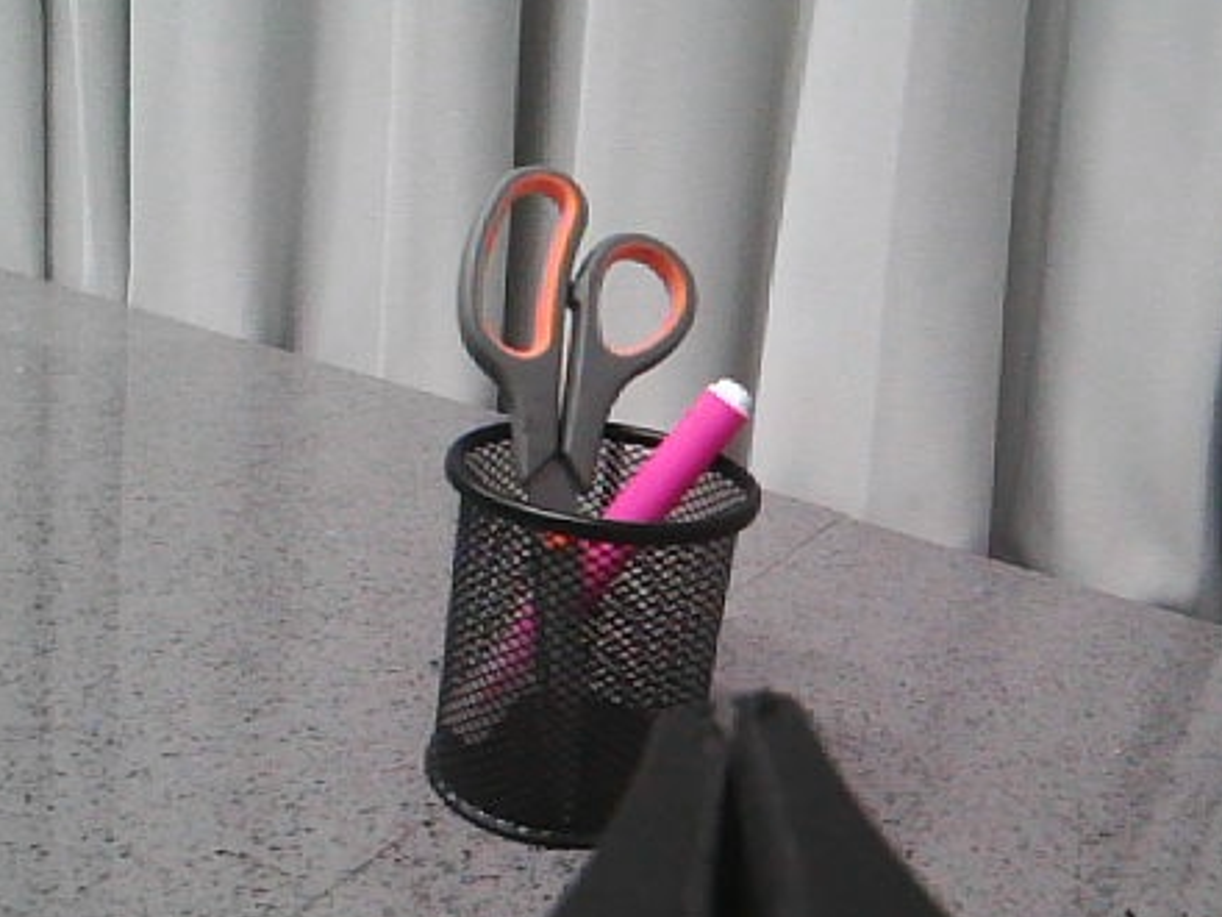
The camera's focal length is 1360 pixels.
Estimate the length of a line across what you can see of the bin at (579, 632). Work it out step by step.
Real size: about 12.7 cm
Edge pixels: (576, 846), (607, 431)
Size in the image = sqrt((607 - 576)^2 + (846 - 431)^2) = 416 px
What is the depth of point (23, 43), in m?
0.85
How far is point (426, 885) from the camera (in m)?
0.35
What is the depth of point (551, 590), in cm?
35.4
